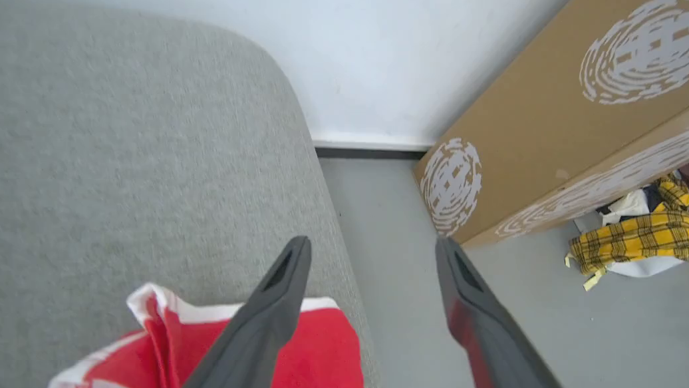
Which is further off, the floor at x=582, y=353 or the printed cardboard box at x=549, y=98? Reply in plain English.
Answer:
Between the floor at x=582, y=353 and the printed cardboard box at x=549, y=98, the object deeper in the scene is the floor.
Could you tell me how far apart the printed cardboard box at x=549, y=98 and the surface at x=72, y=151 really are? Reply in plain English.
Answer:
The 3D distance between the printed cardboard box at x=549, y=98 and the surface at x=72, y=151 comes to 586 mm.
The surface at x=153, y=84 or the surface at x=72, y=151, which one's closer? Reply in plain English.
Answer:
Between the surface at x=72, y=151 and the surface at x=153, y=84, the lens is nearest to the surface at x=72, y=151.
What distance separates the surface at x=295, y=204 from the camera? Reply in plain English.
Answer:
The distance from the camera to the surface at x=295, y=204 comes out to 289 mm.
